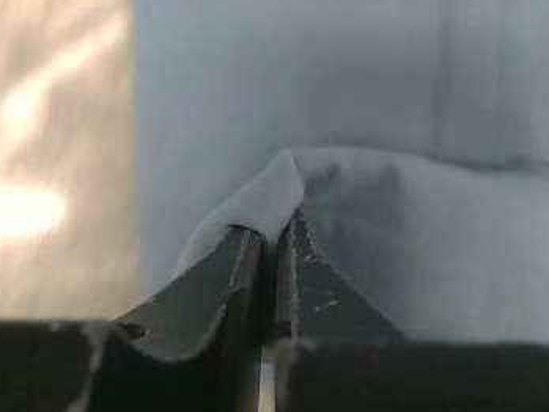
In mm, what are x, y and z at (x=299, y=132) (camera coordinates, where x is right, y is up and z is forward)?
(9, 26, 213)

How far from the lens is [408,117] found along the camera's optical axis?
218 mm

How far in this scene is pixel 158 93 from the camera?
201 millimetres

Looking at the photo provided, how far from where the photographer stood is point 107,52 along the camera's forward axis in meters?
0.194

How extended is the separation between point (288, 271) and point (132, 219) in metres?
0.116

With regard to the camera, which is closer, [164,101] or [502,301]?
[164,101]

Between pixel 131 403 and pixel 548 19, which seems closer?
pixel 131 403

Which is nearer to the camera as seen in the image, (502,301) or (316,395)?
(316,395)

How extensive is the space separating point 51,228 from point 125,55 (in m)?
0.062

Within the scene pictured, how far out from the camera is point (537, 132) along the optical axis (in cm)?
22.9

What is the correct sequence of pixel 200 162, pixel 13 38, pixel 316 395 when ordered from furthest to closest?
pixel 200 162 > pixel 13 38 > pixel 316 395

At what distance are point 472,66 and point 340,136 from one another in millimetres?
55

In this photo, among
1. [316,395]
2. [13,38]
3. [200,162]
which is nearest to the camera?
[316,395]

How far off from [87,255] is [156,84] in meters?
0.062

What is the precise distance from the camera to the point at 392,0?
0.674 feet

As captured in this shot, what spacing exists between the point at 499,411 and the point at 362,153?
185 mm

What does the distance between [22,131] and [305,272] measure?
5.19 inches

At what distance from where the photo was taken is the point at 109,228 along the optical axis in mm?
211

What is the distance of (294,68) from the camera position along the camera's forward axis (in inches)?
8.12

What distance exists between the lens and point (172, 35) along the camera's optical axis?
0.643 ft

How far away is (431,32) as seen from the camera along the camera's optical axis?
8.31 inches

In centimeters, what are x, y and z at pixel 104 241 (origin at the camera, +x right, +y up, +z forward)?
(-5.7, -1.2, 21.2)

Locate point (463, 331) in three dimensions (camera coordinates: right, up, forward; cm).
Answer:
(6.7, -4.4, 22.0)
